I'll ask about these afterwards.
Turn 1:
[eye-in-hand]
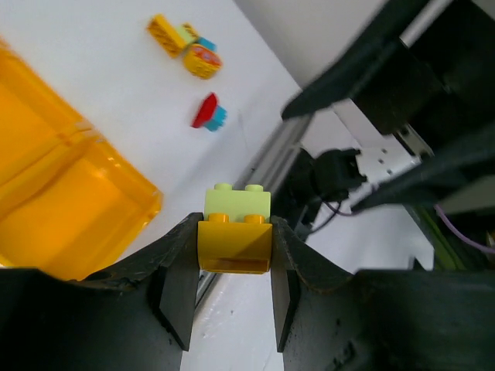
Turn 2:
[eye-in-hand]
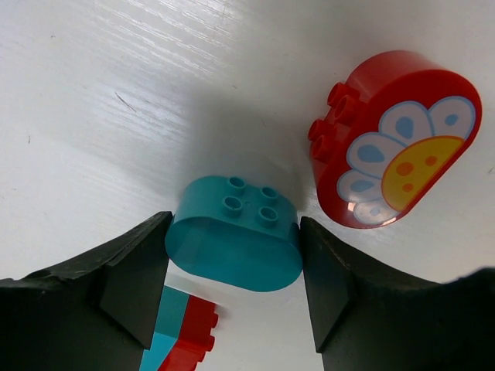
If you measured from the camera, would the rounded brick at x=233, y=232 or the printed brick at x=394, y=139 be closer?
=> The printed brick.
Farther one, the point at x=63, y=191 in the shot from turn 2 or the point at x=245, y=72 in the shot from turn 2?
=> The point at x=63, y=191 in the shot from turn 2.
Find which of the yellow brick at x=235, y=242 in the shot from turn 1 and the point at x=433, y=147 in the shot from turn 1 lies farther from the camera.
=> The point at x=433, y=147 in the shot from turn 1.
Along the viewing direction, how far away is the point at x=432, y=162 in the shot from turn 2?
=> 103 mm.
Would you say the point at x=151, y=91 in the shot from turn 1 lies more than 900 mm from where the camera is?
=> No.
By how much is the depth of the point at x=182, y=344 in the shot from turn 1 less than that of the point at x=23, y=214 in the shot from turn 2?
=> 72 mm.
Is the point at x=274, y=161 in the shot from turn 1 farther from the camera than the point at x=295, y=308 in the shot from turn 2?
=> Yes.
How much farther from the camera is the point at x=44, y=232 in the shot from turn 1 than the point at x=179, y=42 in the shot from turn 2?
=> 219 mm.
